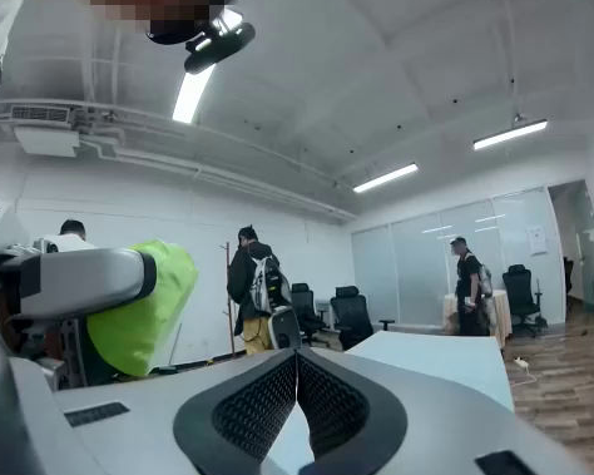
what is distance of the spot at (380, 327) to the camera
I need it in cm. 356 centimetres
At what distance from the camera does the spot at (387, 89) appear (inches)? 84 inches
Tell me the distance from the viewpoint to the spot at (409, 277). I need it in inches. 132 inches
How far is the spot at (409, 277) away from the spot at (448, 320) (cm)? 123 centimetres
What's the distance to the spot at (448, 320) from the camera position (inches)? 87 inches
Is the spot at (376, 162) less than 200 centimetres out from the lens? nope
